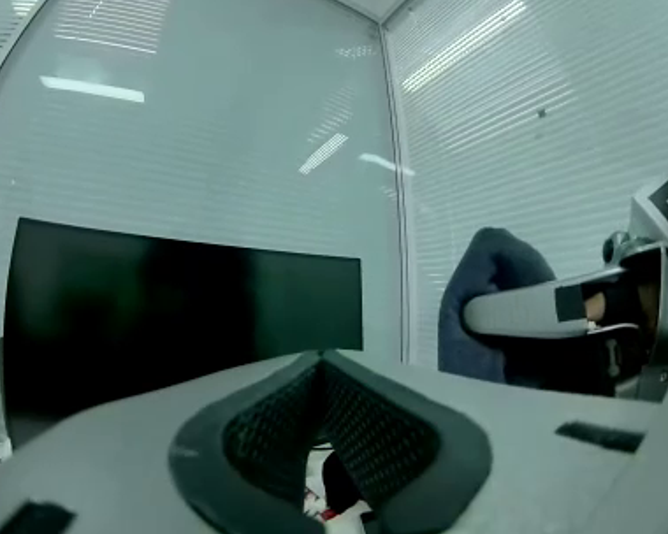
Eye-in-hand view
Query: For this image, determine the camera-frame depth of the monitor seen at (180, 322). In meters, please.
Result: Along the camera's viewing axis, the monitor seen at (180, 322) is 0.380 m out.
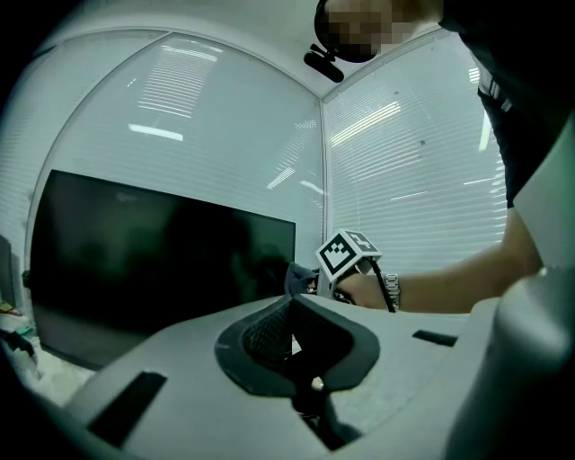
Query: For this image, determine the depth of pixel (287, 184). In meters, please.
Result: Along the camera's viewing axis, pixel (287, 184) is 0.600 m out.
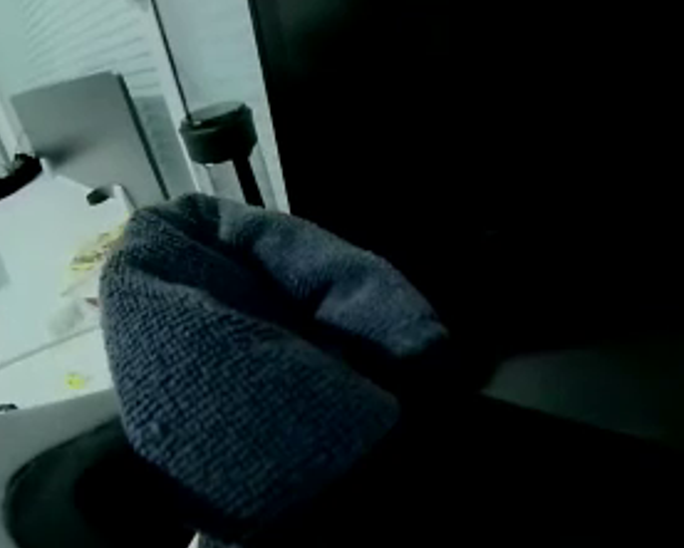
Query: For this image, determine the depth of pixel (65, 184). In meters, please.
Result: Along the camera's viewing axis, pixel (65, 184) is 0.796 m out.
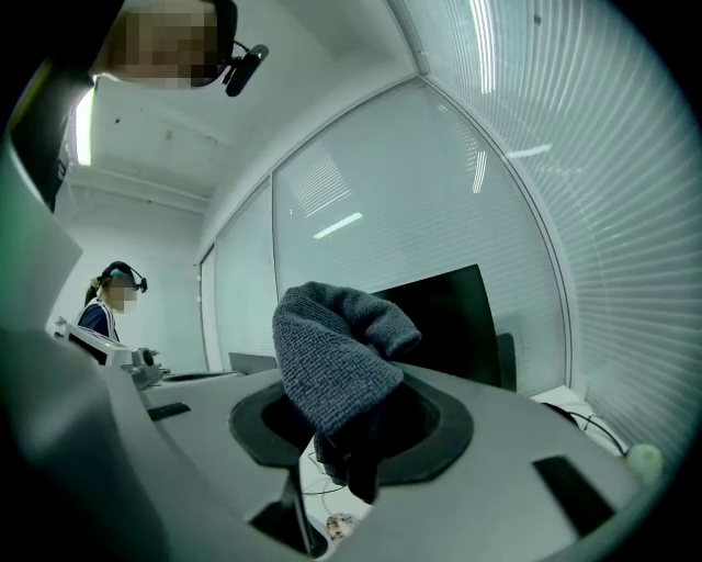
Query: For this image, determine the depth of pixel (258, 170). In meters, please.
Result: Along the camera's viewing axis, pixel (258, 170) is 1.331 m out.
